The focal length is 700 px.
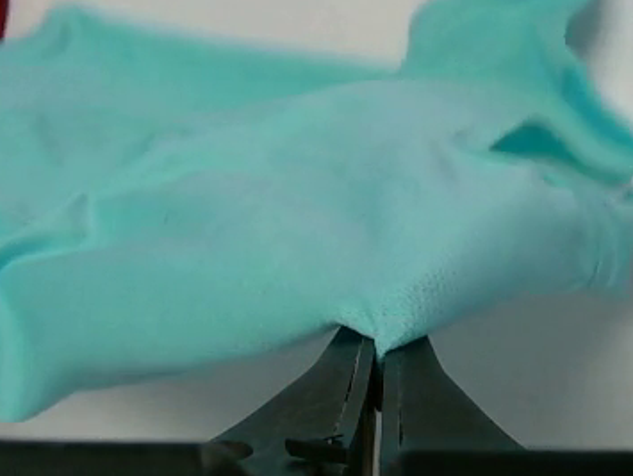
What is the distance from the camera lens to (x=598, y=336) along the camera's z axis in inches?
17.42

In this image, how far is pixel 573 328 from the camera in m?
0.45

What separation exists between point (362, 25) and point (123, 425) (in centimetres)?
37.9

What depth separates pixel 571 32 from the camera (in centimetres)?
48.8

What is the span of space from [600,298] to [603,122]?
118mm

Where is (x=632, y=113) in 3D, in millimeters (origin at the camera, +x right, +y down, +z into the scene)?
(218, -87, 460)

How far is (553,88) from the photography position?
425 millimetres

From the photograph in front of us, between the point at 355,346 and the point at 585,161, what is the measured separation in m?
0.32

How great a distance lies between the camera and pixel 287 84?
21.01 inches

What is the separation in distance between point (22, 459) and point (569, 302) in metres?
0.46

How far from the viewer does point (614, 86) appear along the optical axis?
46.8 centimetres

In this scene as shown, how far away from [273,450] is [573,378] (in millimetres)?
414

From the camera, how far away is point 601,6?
482mm

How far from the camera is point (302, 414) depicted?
8.9 cm

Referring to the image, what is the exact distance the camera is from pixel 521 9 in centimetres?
45.9

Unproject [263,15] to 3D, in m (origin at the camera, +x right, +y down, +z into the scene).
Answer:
(-0.043, -0.186, 0.598)

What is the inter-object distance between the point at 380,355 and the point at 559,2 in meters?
0.42

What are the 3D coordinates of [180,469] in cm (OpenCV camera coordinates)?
(-0.6, 1.1, 3.4)
